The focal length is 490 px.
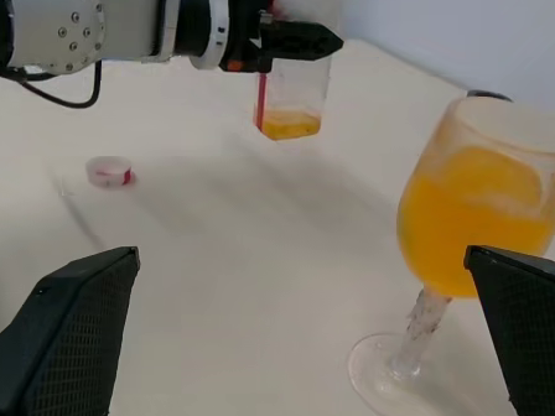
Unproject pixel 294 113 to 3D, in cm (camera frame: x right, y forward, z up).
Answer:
(1.5, 43.0, 8.3)

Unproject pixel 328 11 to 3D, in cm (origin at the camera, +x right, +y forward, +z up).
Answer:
(4.0, 37.9, 15.1)

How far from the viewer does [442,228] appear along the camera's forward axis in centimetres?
22.2

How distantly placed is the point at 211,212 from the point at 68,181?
0.434 ft

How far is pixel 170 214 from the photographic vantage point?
1.347 feet

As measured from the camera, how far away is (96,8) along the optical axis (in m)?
0.29

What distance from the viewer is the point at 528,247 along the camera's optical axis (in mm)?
220

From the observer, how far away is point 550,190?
8.22 inches

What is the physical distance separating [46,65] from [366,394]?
0.28 m

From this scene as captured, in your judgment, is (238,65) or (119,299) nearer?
(119,299)

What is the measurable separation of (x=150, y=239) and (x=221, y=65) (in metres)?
0.15

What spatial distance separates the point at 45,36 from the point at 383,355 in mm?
285

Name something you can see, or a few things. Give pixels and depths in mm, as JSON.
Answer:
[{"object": "red label strip", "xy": [262, 102], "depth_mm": 416}, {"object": "little orange drink", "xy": [291, 124], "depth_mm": 437}]

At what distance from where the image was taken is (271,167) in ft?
1.64

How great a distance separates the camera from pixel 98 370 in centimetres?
7.6

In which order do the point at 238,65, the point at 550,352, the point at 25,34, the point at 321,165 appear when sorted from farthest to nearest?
the point at 321,165 > the point at 238,65 > the point at 25,34 > the point at 550,352

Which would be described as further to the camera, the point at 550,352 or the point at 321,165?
the point at 321,165

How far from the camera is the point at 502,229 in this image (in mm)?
213
